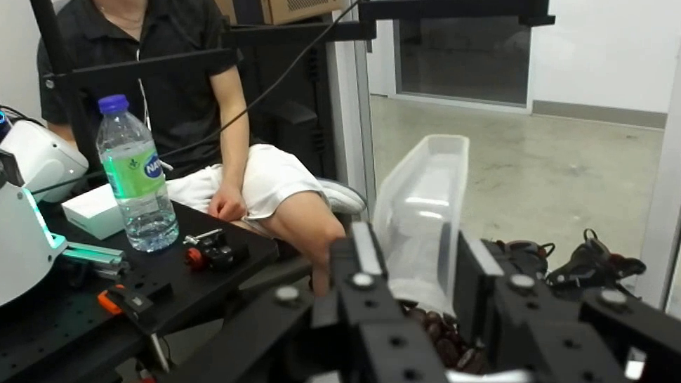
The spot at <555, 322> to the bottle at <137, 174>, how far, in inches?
24.7
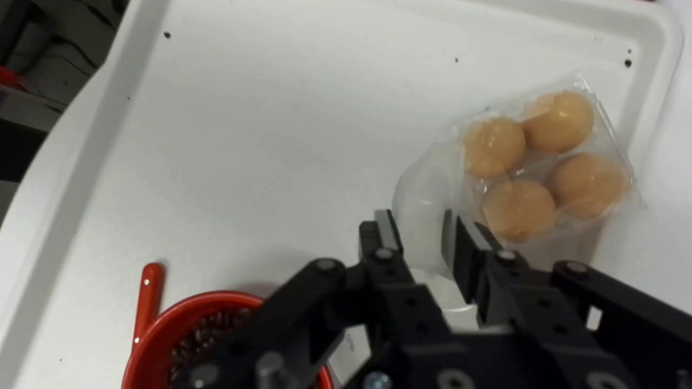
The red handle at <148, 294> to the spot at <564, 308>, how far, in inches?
13.5
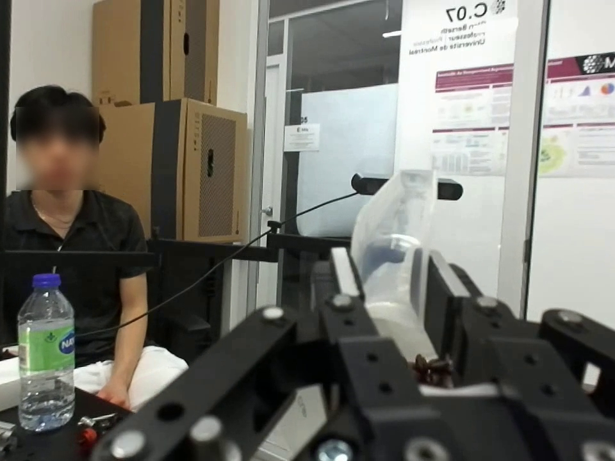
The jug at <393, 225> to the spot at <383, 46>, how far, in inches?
118.0
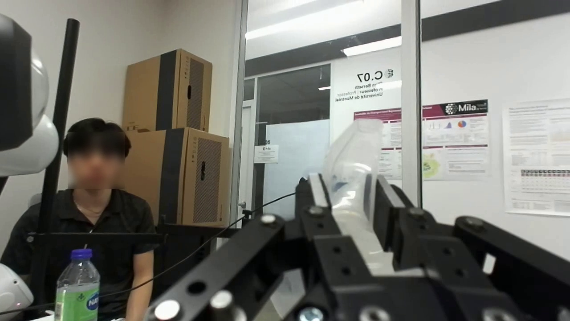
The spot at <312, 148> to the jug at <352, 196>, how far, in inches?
115.9
